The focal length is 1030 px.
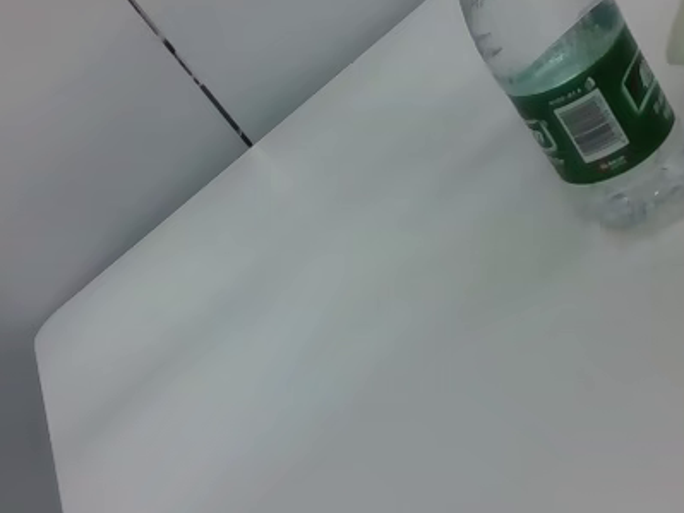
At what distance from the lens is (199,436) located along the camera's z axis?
0.589 metres

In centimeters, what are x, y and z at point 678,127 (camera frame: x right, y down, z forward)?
(15.1, -5.8, 46.5)

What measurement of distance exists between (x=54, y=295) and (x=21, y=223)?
0.223ft

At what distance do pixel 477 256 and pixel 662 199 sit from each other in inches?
4.52

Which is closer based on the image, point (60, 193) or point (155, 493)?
point (155, 493)

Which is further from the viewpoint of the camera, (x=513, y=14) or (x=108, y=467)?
(x=108, y=467)

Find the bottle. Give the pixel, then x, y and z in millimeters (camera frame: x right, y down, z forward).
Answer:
(578,83), at (100, -73, 439)

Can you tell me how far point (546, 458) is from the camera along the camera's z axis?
41.6 cm

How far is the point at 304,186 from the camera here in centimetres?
75.8

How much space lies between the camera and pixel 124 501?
584 mm

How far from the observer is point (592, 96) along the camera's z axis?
0.442 meters

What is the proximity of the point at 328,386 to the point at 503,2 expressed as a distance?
221 mm

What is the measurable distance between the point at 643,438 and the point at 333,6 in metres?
0.576

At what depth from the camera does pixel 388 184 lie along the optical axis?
679mm

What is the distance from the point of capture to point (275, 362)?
599 millimetres

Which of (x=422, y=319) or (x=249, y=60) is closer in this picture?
(x=422, y=319)

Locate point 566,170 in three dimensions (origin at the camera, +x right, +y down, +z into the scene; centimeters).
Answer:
(10.3, -3.9, 47.3)

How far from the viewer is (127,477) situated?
1.973ft
